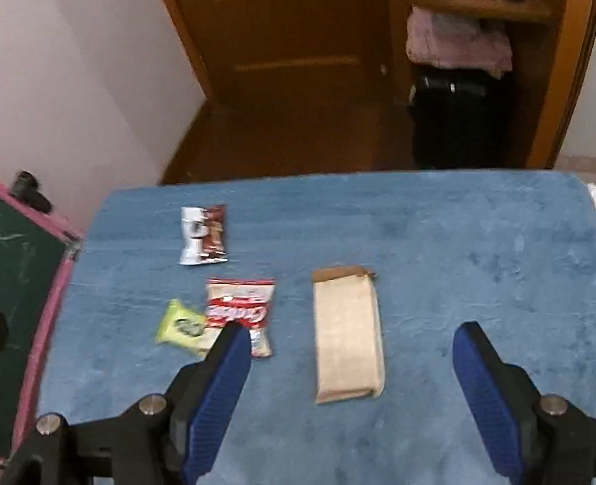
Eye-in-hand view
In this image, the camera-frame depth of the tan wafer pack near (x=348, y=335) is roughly 0.335 meters.
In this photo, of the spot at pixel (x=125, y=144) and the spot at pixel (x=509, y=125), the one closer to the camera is the spot at pixel (x=509, y=125).
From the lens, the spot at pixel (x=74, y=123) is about 0.987 meters away.
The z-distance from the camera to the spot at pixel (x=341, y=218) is 0.416 meters.
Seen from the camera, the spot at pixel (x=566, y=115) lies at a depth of 0.634 meters.
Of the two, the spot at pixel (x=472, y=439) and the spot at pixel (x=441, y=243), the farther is the spot at pixel (x=441, y=243).
